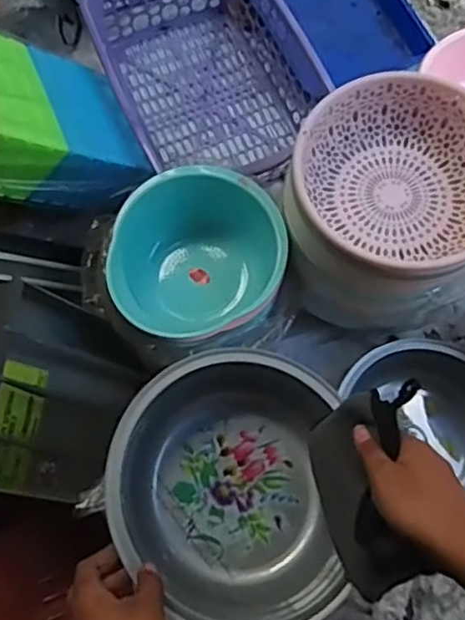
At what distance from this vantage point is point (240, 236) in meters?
0.900

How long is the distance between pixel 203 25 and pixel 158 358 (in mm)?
675

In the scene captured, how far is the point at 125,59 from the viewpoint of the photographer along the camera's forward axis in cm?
112.8

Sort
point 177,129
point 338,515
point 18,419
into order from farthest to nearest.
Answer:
point 177,129 → point 18,419 → point 338,515

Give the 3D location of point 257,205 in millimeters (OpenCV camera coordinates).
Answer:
(32, -138, 844)

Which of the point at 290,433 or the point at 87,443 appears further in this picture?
the point at 87,443

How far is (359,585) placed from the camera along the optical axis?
0.594 metres

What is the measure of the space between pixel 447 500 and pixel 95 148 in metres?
0.650

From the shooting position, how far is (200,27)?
1152 mm

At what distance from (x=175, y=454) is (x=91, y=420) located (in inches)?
6.91

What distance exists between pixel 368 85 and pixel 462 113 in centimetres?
11.5

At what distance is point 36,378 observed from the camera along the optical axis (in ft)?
2.608

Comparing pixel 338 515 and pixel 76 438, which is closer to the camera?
pixel 338 515

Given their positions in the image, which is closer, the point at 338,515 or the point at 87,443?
the point at 338,515

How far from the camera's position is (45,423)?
0.800 metres

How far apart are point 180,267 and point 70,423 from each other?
0.258 m

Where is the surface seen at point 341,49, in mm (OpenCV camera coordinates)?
(204, -485, 1175)

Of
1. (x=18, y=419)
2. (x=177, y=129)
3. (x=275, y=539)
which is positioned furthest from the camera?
(x=177, y=129)

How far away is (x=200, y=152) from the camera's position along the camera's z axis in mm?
1082

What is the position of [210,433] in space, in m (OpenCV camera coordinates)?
(-0.025, 0.130, 0.713)

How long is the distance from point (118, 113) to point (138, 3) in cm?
27.3

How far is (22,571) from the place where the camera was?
0.912 meters

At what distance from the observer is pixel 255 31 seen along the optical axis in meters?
1.119
